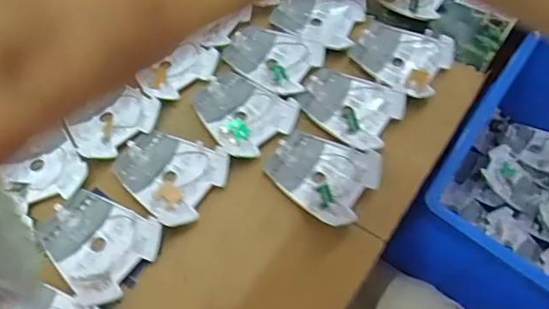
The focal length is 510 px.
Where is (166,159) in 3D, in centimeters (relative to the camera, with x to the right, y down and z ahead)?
(-11.8, 0.5, 54.9)

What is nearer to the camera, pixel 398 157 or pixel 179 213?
pixel 179 213

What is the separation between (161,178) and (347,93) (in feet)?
0.803

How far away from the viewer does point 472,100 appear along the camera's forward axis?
25.11 inches

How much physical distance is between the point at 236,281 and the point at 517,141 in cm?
65.5

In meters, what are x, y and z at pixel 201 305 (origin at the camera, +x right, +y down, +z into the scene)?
(-0.072, 0.147, 0.492)

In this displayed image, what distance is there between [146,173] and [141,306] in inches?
5.57

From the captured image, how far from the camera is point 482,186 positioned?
34.90 inches

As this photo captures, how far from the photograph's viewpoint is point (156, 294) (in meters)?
0.487

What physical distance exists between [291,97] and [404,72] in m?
0.151

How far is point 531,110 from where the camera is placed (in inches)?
36.66

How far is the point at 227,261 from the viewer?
1.693ft

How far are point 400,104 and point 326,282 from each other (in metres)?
0.229

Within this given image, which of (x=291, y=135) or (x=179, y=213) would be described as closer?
(x=179, y=213)

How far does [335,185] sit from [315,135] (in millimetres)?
65

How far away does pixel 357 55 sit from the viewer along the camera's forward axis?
2.102 ft

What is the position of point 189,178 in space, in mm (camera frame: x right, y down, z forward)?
(-93, 26, 544)

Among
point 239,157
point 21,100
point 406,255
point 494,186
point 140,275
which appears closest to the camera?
point 21,100

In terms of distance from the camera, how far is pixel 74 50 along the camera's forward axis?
0.119 m

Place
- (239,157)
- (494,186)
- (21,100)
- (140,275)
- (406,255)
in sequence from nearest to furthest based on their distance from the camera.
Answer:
(21,100) → (140,275) → (239,157) → (406,255) → (494,186)

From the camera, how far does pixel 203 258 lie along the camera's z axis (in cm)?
51.3

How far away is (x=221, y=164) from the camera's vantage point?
538 mm
